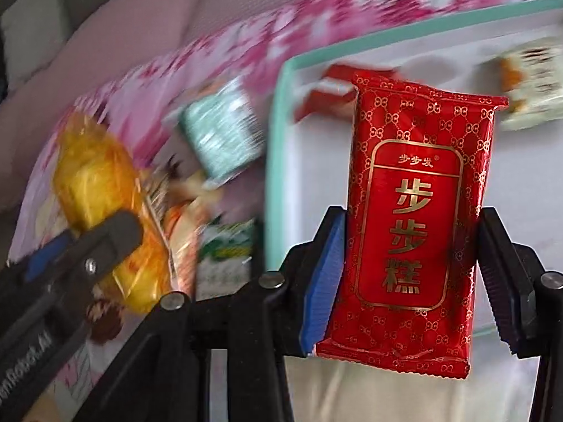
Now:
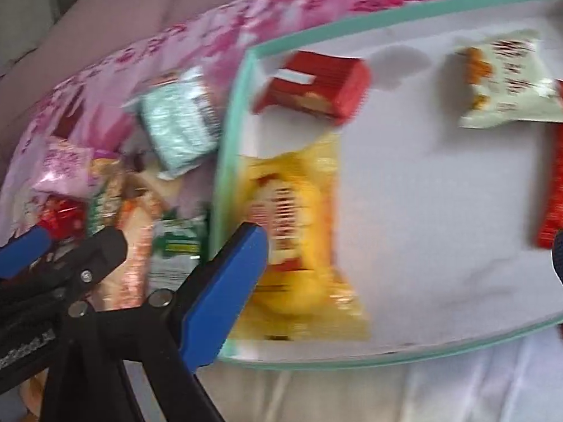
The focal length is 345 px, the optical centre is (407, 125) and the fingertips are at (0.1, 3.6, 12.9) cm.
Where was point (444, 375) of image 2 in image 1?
[493, 352]
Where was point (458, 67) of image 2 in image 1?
[491, 74]
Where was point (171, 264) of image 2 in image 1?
[222, 268]
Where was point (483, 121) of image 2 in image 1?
[522, 123]
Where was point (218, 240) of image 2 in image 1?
[274, 240]
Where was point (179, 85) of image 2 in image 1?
[221, 97]
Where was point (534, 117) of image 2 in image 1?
out of view
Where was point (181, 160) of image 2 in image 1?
[225, 168]
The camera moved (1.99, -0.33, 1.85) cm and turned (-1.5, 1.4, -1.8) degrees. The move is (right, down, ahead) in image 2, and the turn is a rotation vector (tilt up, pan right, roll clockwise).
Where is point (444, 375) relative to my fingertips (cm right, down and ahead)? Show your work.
In image 1: (493, 352)
Lens distortion: too large to triangulate
Estimated depth ≈ 13.3 cm
Right of the camera ≈ 1.8 cm
Down from the camera ≈ 12.0 cm
Offset = (right, down, depth) - fingertips = (1.8, 12.0, 13.3) - (0.1, 3.6, 12.9) = (1.7, 8.4, 0.4) cm
Would the fingertips close on that exact spot? no
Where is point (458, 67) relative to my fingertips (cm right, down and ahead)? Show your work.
In image 1: (491, 74)
Lens distortion: too large to triangulate
Estimated depth ≈ 25.0 cm
Right of the camera = (x - centre x) * depth / focal length = (458 - 407) * 25.0 / 345 = 3.7 cm
Down from the camera = (y - centre y) * depth / focal length = (67 - 125) * 25.0 / 345 = -4.2 cm
Offset = (right, down, depth) - fingertips = (3.7, -4.2, 25.0) - (0.1, 3.6, 12.9) = (3.6, -7.8, 12.1) cm
Would the fingertips close on that exact spot? no
